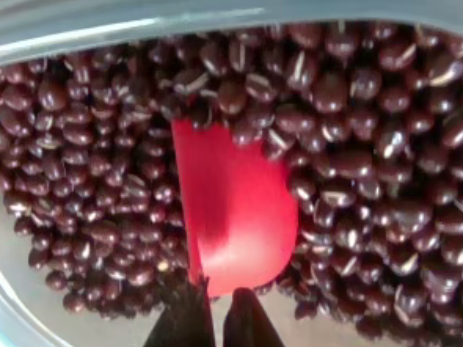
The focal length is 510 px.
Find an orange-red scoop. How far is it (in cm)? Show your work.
Position in the image: (240, 211)
Opposite edges: (184, 210), (291, 197)
Size in the image = sqrt((291 - 184)^2 + (210 - 197)^2) = 108 px
True size: about 2.4 cm
Depth = focal length * true size / size in the image = 510 * 2.4 / 108 = 11.3 cm
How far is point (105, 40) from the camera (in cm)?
7.8
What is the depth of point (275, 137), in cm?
10.4
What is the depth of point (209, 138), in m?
0.108
